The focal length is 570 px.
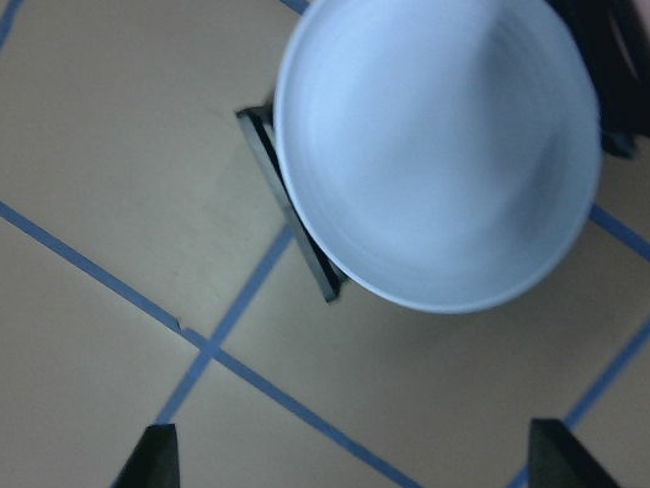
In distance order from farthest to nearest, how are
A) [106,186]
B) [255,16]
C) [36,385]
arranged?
1. [36,385]
2. [106,186]
3. [255,16]

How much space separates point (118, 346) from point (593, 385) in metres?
0.347

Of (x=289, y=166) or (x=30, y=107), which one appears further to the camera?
(x=30, y=107)

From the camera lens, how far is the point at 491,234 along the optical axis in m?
0.361

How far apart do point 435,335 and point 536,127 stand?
15.8 centimetres

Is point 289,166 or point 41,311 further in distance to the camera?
point 41,311

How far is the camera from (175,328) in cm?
41.9

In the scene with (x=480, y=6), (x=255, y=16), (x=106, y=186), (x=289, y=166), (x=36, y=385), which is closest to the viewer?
(x=289, y=166)

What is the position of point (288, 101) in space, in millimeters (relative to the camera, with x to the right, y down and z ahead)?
(-20, -78, 310)

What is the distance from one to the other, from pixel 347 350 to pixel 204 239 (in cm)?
13.1

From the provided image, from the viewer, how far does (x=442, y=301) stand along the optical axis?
0.342m

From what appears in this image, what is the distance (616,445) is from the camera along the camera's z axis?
1.400ft

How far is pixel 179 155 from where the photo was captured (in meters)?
0.390

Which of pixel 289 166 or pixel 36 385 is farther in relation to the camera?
pixel 36 385

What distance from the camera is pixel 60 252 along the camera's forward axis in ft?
1.340

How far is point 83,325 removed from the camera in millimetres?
421

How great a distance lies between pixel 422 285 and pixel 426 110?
109mm

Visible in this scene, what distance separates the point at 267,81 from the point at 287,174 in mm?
100

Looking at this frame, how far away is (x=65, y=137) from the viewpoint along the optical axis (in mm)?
390

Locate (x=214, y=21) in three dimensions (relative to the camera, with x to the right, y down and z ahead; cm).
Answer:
(-7.2, -14.6, 37.0)

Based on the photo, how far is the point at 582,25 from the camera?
12.84 inches

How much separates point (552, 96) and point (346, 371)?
9.11 inches

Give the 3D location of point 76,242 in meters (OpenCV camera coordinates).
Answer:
(-0.179, -0.001, 0.407)
